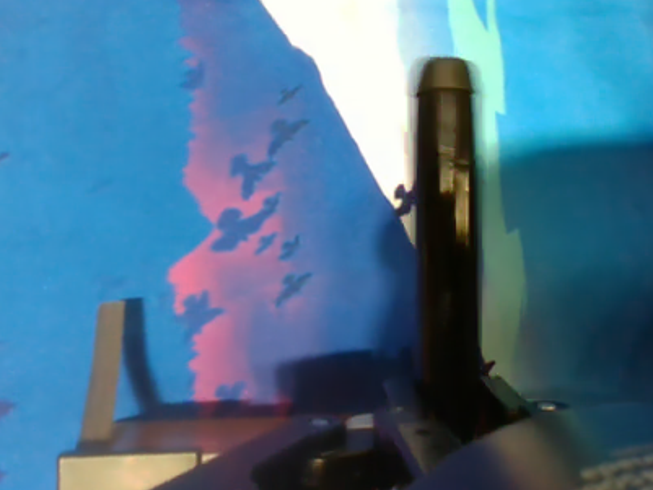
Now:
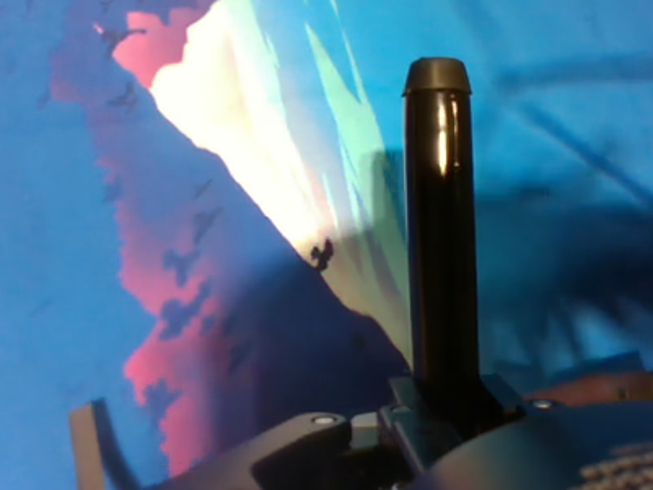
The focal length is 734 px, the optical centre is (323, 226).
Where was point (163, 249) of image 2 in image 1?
[234, 153]
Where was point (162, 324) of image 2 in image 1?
[217, 234]
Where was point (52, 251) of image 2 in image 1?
[117, 130]
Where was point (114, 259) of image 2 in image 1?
[180, 152]
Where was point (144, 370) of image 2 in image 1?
[188, 278]
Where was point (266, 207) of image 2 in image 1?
[355, 128]
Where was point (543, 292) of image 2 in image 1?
[652, 289]
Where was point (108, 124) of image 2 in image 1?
[201, 2]
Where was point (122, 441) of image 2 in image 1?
[152, 346]
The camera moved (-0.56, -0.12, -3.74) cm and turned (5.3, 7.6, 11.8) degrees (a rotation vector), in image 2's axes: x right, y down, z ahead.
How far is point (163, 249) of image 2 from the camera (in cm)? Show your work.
Match in image 1: (234, 153)
Lens distortion: small
With the camera's turn undone = (234, 153) rotated by (-5.3, -7.6, -11.8) degrees = (128, 250)
Disparity in x = 128 − 163 = -35 px
Pixels from centre = 128 − 323 = -195 px
Depth = (focal length × move right − pixels from centre × move ahead) ÷ disparity = (734 × (-0.56) − (-195) × (-3.74)) ÷ (-35) = (-411.04 − 729.3) ÷ (-35) = -1140.34 ÷ (-35) = 32.6 cm
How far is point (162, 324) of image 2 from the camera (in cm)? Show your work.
Match in image 1: (217, 234)
Lens distortion: small
With the camera's turn undone = (217, 234) rotated by (-5.3, -7.6, -11.8) degrees = (126, 336)
Disparity in x = 126 − 162 = -36 px
Pixels from centre = 126 − 323 = -197 px
Depth = (focal length × move right − pixels from centre × move ahead) ÷ disparity = (734 × (-0.56) − (-197) × (-3.74)) ÷ (-36) = (-411.04 − 736.78) ÷ (-36) = -1147.82 ÷ (-36) = 31.9 cm
